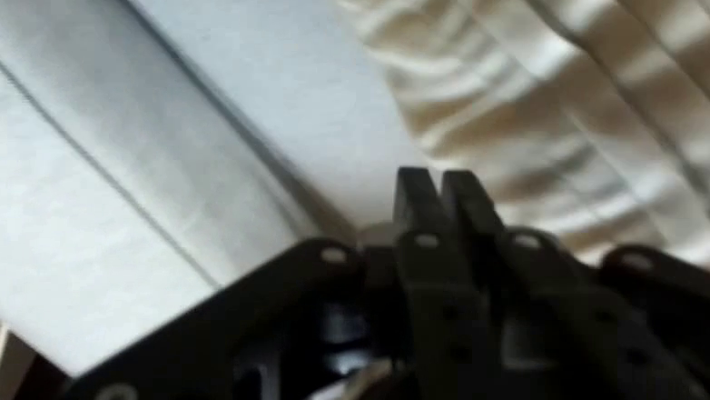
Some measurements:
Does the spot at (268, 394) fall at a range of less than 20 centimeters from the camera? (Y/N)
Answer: Y.
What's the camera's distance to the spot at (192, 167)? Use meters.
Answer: About 0.441 meters.
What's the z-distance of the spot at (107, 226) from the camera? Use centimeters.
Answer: About 42.9 centimeters.
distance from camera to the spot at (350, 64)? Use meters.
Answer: About 0.421 meters.
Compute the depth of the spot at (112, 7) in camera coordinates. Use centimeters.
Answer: About 40.3 centimeters.
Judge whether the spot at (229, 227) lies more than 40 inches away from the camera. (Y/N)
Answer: N.
